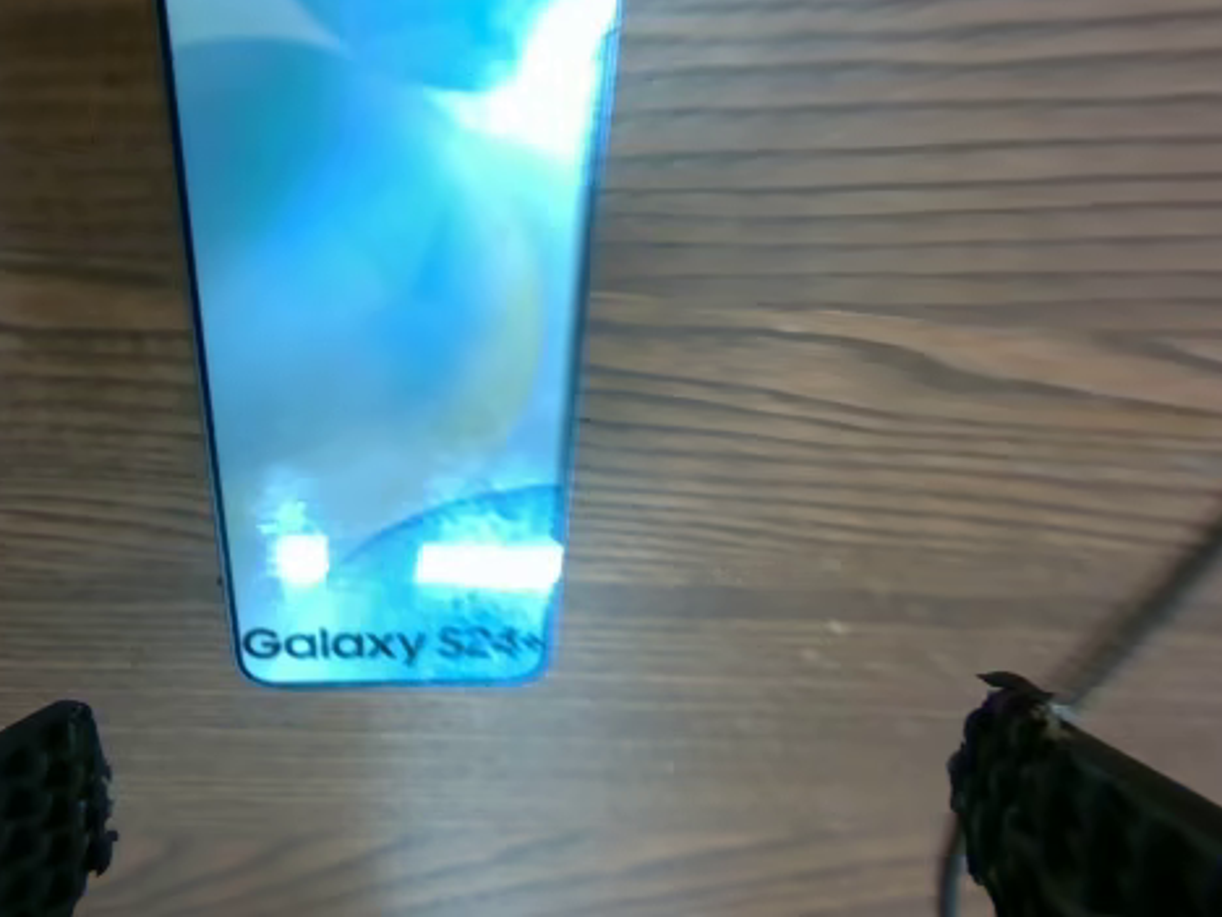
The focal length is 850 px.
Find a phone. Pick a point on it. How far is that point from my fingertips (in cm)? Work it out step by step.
Where the fingertips would meet: pixel (500, 748), depth ≈ 9.5 cm
Phone: pixel (387, 97), depth ≈ 14.5 cm
Ahead = object depth − fingertip depth = 14.5 − 9.5 = 5.0 cm
Right of the fingertips ≈ -2.0 cm
Down from the fingertips ≈ -9.4 cm
Straight-line distance = √(ahead² + right² + down²) = √(5.0² + (-2.0)² + (-9.4)²) = 10.8 cm
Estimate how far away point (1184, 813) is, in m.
0.073
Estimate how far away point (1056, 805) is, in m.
0.084
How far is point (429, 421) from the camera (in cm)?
17.4
